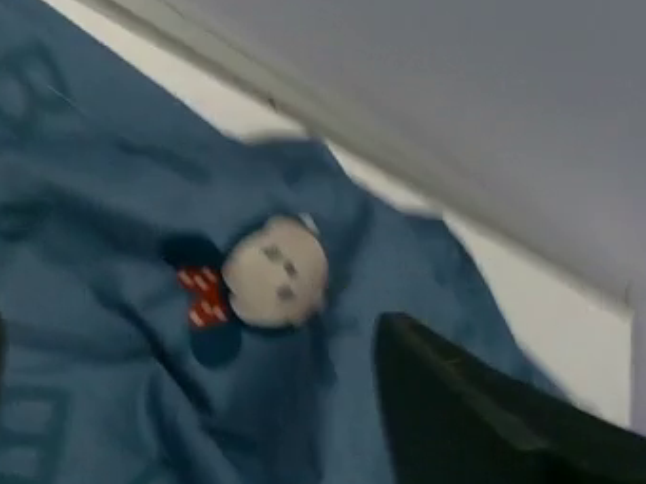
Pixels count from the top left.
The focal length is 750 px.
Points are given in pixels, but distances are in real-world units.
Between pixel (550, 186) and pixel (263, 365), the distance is 367 mm.
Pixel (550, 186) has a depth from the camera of 684 mm.
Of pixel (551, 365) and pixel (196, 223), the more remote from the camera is pixel (551, 365).
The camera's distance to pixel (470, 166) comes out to 663 mm.
